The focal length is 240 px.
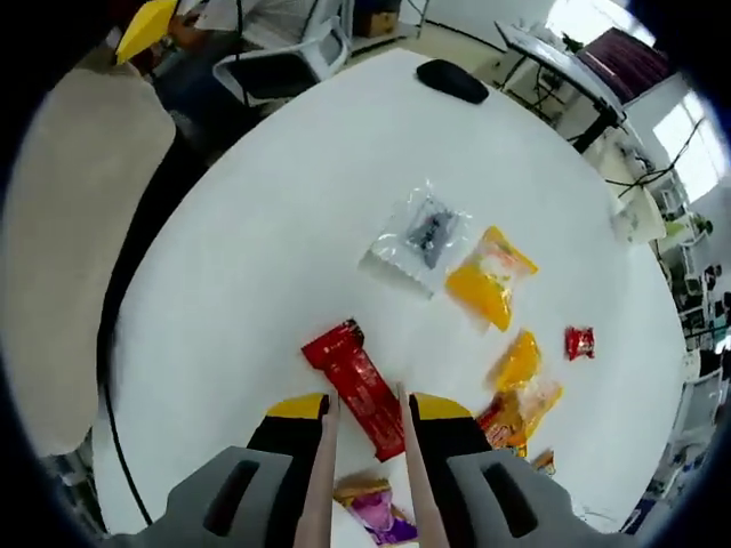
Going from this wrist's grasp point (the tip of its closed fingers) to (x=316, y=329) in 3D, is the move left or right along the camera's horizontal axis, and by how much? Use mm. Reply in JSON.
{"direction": "left", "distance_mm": 45}

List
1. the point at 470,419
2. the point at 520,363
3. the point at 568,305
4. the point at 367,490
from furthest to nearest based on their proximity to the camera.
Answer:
the point at 568,305 > the point at 520,363 > the point at 367,490 > the point at 470,419

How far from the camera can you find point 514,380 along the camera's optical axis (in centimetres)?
13.7

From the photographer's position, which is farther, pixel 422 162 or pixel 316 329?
pixel 422 162

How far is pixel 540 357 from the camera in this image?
0.471ft

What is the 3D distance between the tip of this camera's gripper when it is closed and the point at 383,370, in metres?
0.020

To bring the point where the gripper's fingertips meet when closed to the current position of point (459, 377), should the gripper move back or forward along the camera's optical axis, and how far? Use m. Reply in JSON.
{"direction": "forward", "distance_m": 0.022}

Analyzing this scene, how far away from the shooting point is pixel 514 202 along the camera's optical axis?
0.190 meters

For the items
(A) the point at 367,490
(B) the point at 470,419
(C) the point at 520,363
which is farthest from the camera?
(C) the point at 520,363

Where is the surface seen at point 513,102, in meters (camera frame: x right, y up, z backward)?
(0.227, 0.286, -0.250)

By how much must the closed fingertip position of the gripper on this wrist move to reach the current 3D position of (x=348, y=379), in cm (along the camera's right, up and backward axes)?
(-2.3, -0.1, -0.5)

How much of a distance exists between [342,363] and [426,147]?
0.196m

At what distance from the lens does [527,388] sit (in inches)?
5.30

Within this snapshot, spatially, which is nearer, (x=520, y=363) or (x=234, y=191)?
(x=520, y=363)

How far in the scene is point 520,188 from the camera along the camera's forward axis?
19.6 centimetres

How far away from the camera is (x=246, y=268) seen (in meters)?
0.157

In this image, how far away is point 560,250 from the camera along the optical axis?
183mm

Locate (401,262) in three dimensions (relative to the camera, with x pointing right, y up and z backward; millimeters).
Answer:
(20, 13, -151)

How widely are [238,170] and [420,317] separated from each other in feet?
0.645

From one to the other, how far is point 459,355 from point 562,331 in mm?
112

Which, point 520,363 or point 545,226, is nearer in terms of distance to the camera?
point 520,363

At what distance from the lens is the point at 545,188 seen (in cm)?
20.2

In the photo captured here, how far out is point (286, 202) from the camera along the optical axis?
0.171m

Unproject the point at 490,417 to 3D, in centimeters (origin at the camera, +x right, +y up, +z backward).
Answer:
(8.5, -9.4, -13.6)

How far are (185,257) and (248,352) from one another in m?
0.096

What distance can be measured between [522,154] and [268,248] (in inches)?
11.21

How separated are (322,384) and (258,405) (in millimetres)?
48
